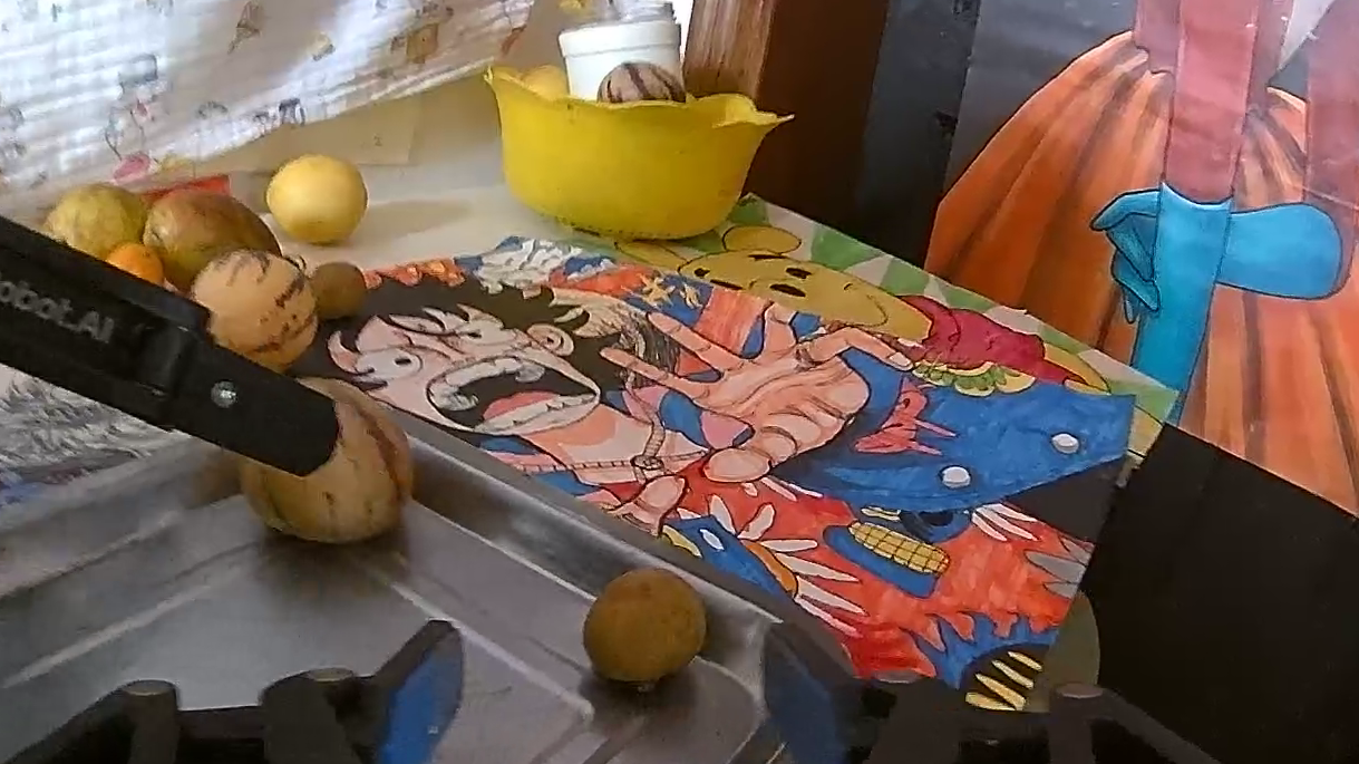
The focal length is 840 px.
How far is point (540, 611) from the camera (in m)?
0.213
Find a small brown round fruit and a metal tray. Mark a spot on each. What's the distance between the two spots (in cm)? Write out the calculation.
Small brown round fruit: at (644, 627), depth ~ 18.5 cm
Metal tray: at (80, 563), depth ~ 19.6 cm
Difference in the image plane ~ 15.5 cm
Depth difference = 19.6 - 18.5 = 1.1 cm
Straight-line distance = sqrt(difference in the image plane**2 + depth difference**2) = sqrt(15.5**2 + 1.1**2) = 15.5 cm
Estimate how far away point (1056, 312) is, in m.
0.724
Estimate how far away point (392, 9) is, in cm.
48.2
